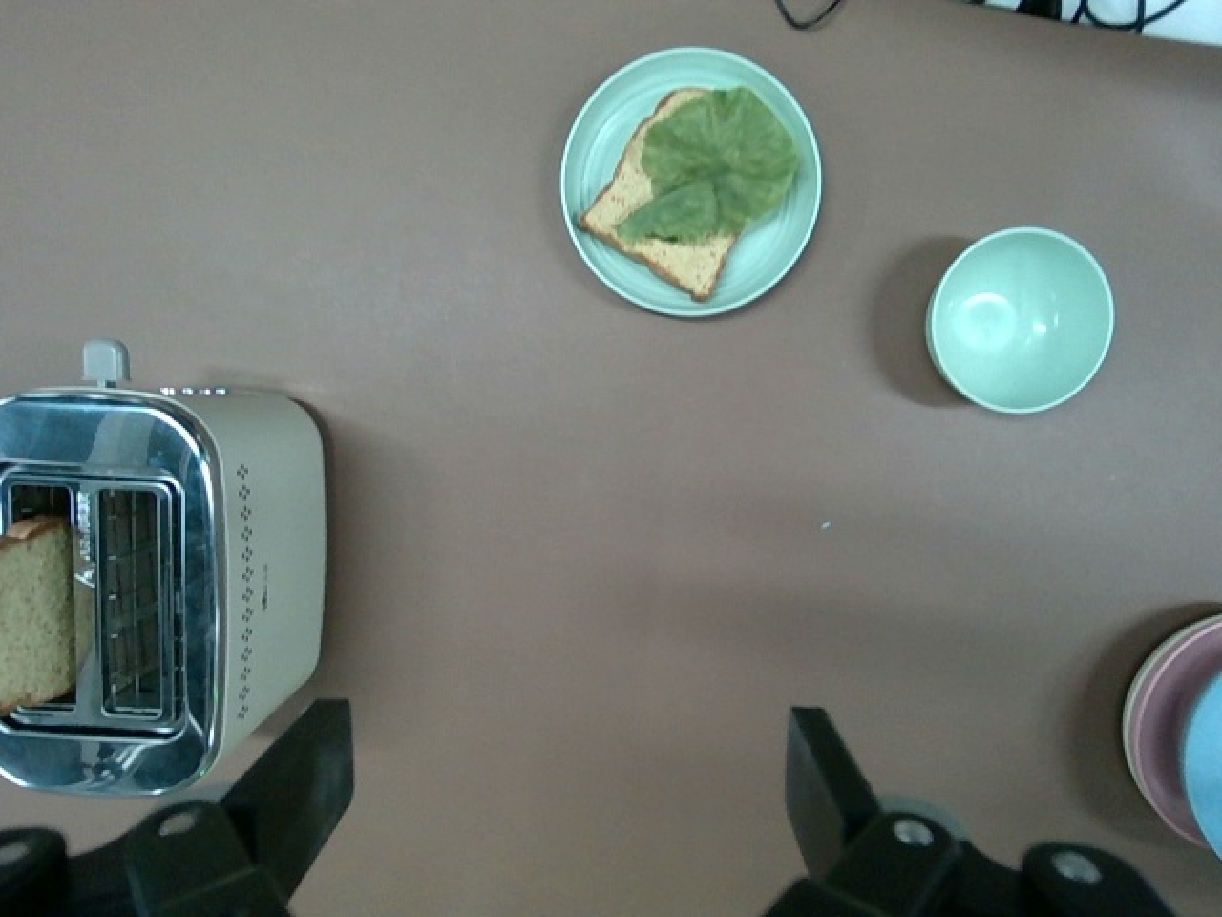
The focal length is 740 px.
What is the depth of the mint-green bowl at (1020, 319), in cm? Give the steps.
Actual span ≈ 13.6 cm
Edge pixels: (958, 257), (1085, 384)
Span in the image = √((1085 − 958)² + (384 − 257)²) = 180 px
Distance from the camera = focal length × actual span ÷ span in the image = 740 × 13.6 ÷ 180 = 55.9 cm
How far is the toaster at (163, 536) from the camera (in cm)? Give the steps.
Actual span ≈ 24.9 cm
Edge pixels: (163, 388), (163, 791)
Span in the image = 791 − 388 = 403 px
Distance from the camera = focal length × actual span ÷ span in the image = 740 × 24.9 ÷ 403 = 45.7 cm
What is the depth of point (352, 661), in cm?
62.4
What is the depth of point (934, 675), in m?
0.620
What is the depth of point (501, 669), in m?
0.623
